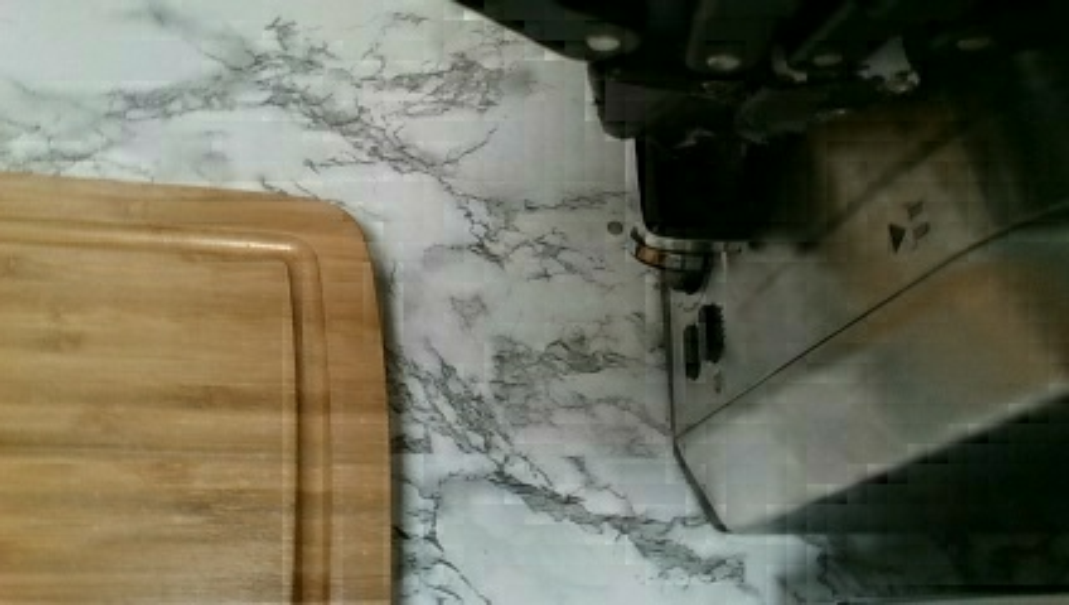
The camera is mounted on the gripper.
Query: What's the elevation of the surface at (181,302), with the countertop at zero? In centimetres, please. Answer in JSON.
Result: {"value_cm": 2}
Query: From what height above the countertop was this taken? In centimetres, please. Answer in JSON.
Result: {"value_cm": 25}
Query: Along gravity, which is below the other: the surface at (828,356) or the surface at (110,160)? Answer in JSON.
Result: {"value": "surface at (110,160)"}
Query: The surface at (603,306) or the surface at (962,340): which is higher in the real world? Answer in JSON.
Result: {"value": "surface at (962,340)"}
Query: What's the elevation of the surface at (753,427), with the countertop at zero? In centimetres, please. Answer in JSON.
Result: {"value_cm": 7}
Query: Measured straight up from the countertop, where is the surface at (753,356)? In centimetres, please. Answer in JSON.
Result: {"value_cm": 8}
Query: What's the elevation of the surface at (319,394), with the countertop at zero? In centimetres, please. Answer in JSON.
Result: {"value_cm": 2}
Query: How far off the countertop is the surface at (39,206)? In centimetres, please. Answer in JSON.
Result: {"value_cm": 2}
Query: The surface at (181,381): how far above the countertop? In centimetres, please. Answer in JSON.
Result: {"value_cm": 2}
